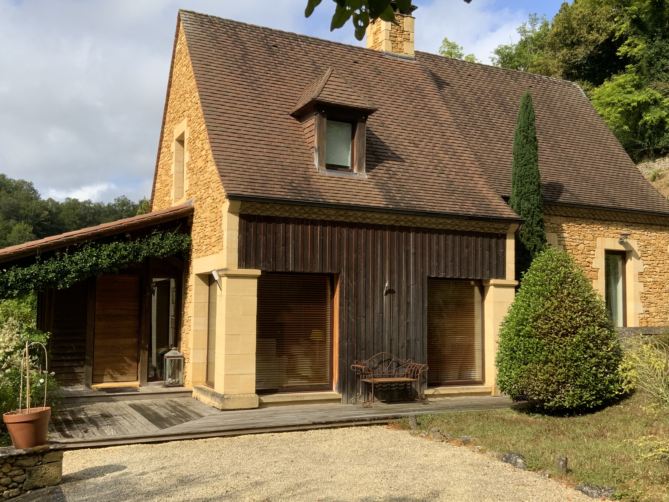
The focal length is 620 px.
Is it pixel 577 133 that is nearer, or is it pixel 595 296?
pixel 595 296

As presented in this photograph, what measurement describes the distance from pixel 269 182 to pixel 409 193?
2976mm

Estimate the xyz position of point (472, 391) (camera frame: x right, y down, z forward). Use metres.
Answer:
(2.91, 2.97, 13.11)

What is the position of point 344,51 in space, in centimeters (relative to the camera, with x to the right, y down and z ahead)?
(25, -507, 1597)

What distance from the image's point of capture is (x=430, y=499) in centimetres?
644

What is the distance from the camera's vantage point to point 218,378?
11.3m

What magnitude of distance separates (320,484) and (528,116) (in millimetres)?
10350

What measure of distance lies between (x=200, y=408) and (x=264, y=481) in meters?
4.38

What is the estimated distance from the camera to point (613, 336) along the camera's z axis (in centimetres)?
1071

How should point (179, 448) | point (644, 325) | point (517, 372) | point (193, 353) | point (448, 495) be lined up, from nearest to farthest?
point (448, 495), point (179, 448), point (517, 372), point (193, 353), point (644, 325)

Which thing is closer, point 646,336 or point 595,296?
point 595,296

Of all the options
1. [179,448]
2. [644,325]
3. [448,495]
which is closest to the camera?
[448,495]

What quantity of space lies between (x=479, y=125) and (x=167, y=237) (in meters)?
8.61

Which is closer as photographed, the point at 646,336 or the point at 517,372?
the point at 517,372

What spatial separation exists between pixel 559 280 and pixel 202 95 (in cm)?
781

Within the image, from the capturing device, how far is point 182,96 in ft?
49.1

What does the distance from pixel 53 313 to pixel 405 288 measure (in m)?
7.37

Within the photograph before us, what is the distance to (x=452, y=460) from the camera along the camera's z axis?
8.10 metres

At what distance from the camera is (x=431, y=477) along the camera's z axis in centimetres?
727

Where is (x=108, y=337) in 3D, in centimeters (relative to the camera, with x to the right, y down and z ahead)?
(-488, 186, 1343)

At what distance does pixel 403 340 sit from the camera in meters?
12.4

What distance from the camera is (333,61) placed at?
15.5 metres

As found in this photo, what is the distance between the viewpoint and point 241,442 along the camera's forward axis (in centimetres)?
930
